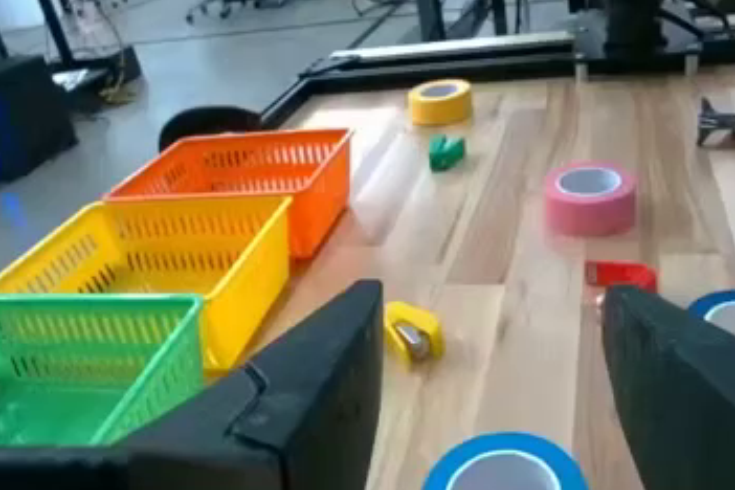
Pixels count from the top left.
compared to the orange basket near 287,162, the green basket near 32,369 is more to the left in this shot.
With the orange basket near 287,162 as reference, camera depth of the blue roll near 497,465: closer.
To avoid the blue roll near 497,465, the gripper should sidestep left.
